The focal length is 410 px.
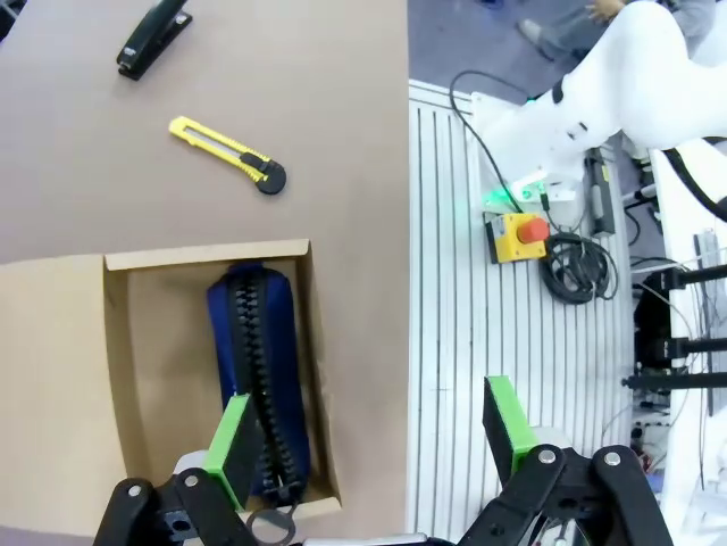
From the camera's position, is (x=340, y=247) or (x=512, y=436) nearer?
(x=512, y=436)

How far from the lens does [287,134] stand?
0.380 m

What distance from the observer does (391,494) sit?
396 millimetres

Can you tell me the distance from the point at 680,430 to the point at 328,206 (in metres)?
0.855

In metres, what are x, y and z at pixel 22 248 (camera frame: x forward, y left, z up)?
(0.314, 0.346, 0.031)

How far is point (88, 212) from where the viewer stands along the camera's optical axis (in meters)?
0.333

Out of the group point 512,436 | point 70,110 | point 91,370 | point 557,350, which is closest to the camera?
point 512,436

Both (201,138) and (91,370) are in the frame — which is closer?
(91,370)

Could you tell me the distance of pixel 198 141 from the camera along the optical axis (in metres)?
0.354

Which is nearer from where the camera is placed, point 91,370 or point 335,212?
point 91,370

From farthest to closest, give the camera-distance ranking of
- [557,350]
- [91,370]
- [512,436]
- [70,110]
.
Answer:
[557,350], [70,110], [91,370], [512,436]

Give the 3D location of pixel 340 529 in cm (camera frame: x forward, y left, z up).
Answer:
(38.2, 2.5, -26.5)

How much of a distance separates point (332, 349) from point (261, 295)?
0.358ft

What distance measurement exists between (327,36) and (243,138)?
0.486 ft

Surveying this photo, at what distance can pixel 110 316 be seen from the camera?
28.0cm

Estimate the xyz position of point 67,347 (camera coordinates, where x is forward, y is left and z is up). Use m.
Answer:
(0.256, 0.227, -0.052)

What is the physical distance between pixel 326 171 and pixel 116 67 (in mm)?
259

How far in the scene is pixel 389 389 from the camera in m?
0.398

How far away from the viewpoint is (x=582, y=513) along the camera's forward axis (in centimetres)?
8.4

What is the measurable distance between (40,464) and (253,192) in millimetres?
318

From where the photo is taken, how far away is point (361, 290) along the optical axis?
39.3 cm

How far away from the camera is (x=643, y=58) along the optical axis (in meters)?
0.400

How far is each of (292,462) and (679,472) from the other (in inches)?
35.13
